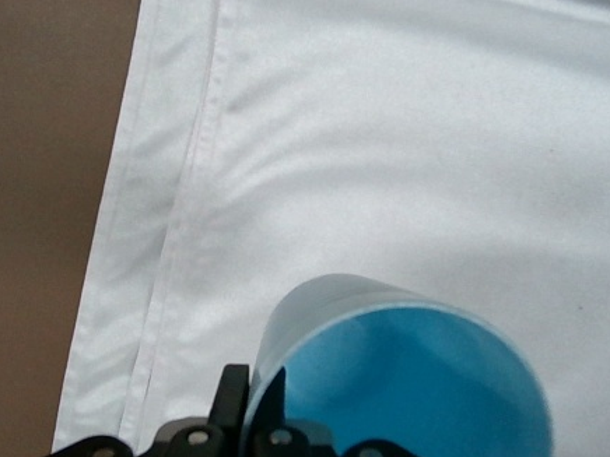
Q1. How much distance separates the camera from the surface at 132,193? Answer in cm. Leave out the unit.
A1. 31.3

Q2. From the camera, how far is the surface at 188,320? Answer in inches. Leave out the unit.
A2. 12.9

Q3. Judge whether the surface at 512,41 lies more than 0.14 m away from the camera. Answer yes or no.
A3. yes

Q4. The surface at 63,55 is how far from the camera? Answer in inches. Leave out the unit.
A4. 11.7

